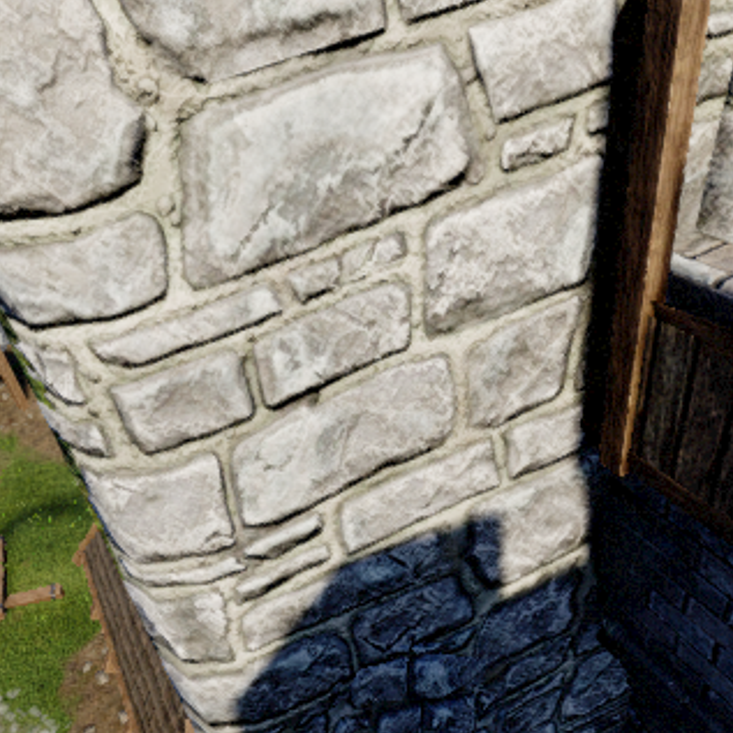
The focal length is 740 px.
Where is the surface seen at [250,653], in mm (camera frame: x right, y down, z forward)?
(-623, 1539, 3734)

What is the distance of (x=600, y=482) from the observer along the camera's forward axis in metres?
4.51

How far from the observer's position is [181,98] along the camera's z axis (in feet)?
8.01

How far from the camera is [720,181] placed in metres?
3.74

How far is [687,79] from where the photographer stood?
3.01 meters

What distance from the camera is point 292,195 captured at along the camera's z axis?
9.10 ft

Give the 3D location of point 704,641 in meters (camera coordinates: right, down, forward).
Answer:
(1.84, 1.56, 4.27)

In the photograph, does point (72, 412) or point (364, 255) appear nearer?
point (72, 412)

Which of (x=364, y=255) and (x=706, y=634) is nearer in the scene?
(x=364, y=255)

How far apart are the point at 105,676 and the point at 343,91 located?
15089mm

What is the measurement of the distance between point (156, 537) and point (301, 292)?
1.28 metres

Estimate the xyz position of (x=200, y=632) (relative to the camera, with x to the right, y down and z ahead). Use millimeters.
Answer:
(-860, 1372, 3567)

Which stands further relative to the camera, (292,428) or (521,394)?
(521,394)

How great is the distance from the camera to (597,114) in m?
3.31

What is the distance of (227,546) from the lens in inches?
131

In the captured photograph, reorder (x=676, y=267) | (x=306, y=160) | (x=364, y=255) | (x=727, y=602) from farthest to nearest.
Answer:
(x=727, y=602), (x=676, y=267), (x=364, y=255), (x=306, y=160)

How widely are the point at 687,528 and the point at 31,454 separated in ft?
69.4

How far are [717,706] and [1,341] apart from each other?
2723 cm

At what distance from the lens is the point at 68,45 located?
7.26 feet

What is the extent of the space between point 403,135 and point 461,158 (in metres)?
0.29

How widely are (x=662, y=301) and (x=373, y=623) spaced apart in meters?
2.19

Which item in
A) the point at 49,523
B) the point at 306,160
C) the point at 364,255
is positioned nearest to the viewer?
the point at 306,160

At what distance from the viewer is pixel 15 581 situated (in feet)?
55.3
